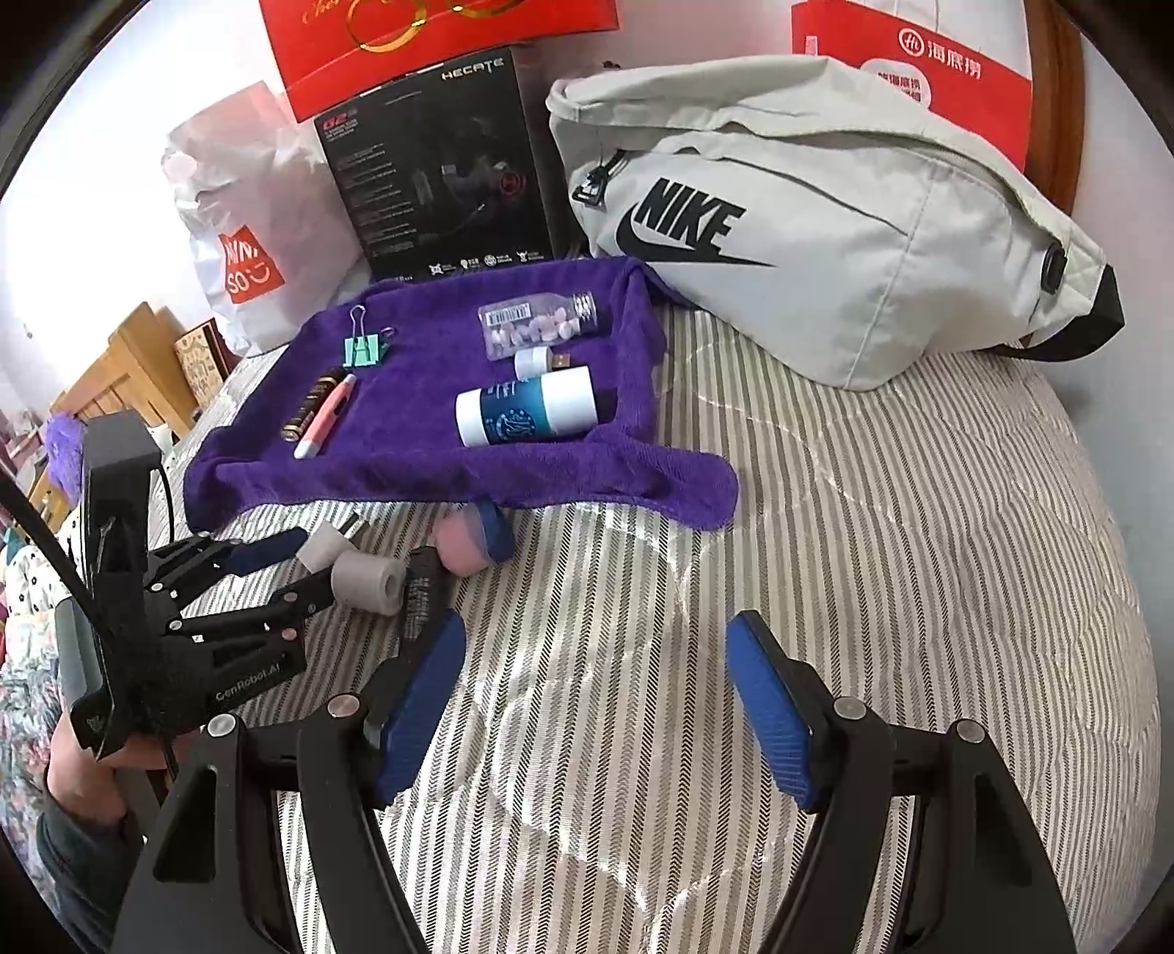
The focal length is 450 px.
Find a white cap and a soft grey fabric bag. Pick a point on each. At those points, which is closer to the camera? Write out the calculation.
White cap: at (569, 395), depth ≈ 22.9 cm
Soft grey fabric bag: at (853, 230), depth ≈ 17.4 cm
Comparison: 17.4 < 22.9
Closer to the camera: soft grey fabric bag
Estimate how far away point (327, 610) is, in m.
0.214
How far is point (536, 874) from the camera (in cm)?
13.1
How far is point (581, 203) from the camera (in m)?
0.333
